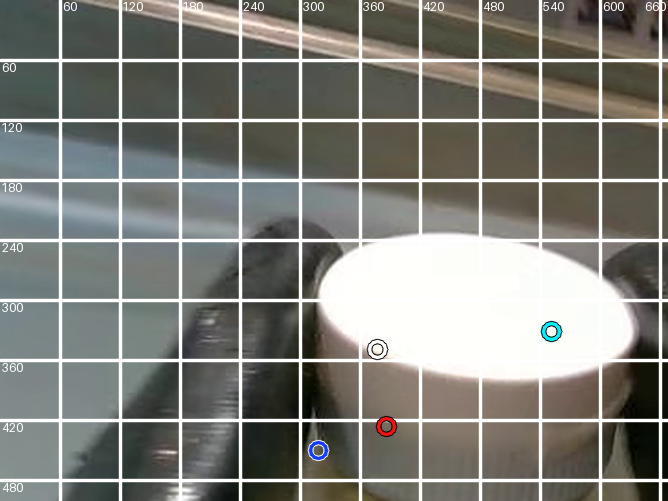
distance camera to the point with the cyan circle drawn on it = 3.0 in
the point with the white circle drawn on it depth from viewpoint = 2.8 in
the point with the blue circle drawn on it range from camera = 3.1 in
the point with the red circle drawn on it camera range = 2.8 in
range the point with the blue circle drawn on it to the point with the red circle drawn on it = 0.4 in
